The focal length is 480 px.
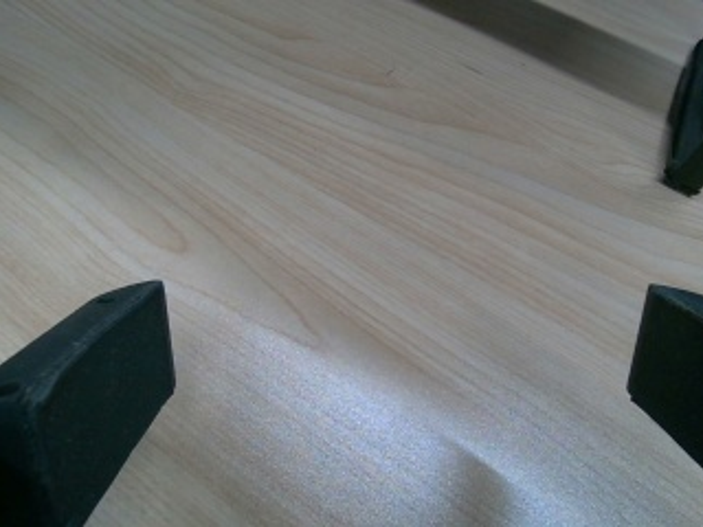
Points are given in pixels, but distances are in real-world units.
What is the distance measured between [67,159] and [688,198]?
0.335m

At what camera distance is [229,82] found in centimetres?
26.9

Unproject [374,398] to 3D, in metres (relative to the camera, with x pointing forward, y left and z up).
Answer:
(0.167, -0.008, -0.047)

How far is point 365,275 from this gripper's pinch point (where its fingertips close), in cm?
8.9

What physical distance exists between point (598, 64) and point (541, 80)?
7.6 cm

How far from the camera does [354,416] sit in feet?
0.531

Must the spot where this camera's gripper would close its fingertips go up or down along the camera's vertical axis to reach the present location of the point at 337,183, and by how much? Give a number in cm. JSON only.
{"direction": "up", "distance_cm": 4.8}

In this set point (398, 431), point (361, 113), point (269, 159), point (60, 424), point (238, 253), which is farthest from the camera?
point (361, 113)

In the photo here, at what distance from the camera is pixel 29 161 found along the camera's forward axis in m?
0.207

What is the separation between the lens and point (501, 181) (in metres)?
0.258

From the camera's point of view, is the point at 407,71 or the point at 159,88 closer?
the point at 159,88

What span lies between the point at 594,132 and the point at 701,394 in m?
0.272

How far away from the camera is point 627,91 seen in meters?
0.356

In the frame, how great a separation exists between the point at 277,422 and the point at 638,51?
44.1 cm

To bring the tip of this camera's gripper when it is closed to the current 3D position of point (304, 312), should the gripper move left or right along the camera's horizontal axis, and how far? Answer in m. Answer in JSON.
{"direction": "left", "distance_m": 0.028}

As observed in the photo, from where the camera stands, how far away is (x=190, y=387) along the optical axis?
0.517ft

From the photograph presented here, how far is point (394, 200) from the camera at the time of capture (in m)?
0.233

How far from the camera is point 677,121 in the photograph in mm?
327

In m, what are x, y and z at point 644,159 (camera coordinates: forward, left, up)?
(0.300, -0.187, 0.066)

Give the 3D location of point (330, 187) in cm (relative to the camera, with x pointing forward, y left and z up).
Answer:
(23.0, 1.0, 3.6)

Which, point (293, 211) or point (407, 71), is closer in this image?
point (293, 211)

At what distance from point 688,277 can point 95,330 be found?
26.7 centimetres

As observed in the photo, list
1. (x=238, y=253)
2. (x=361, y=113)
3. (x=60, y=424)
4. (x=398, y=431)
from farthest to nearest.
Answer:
(x=361, y=113) > (x=238, y=253) > (x=398, y=431) > (x=60, y=424)

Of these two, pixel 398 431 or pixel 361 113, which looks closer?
pixel 398 431

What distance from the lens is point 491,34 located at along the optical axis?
373 mm

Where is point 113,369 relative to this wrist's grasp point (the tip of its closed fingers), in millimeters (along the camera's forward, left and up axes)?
(-38, 47, -8)
